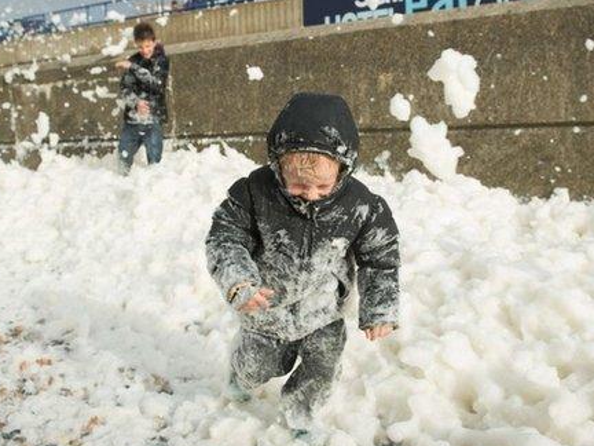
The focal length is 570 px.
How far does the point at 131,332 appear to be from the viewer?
3.08 m

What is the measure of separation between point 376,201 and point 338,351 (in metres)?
0.58

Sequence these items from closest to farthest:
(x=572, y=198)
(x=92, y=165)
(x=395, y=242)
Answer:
1. (x=395, y=242)
2. (x=572, y=198)
3. (x=92, y=165)

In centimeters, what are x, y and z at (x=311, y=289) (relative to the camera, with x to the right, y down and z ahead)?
(5, 23, 199)

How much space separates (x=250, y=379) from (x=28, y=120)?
21.3 ft

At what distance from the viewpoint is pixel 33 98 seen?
725 cm

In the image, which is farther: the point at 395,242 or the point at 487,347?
the point at 487,347

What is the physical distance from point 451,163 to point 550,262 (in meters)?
1.68

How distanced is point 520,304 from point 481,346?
0.36 metres

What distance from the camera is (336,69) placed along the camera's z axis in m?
5.03

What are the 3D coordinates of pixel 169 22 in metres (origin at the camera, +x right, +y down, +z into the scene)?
(-2.83, -4.44, 12.45)

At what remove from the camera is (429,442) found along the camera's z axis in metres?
2.00

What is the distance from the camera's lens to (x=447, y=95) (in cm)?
461

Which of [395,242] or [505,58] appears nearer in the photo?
[395,242]

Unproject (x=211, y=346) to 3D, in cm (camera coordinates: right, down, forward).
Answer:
(-44, 63, 290)

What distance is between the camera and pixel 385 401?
90.2 inches

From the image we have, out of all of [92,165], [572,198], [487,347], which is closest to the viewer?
[487,347]

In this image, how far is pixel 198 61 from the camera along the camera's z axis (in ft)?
19.1

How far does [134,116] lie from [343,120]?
4.43 metres

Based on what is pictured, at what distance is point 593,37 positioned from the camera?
408cm

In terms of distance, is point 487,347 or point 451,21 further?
point 451,21

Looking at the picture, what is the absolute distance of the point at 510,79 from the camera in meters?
4.38

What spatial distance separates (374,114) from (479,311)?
8.61 ft
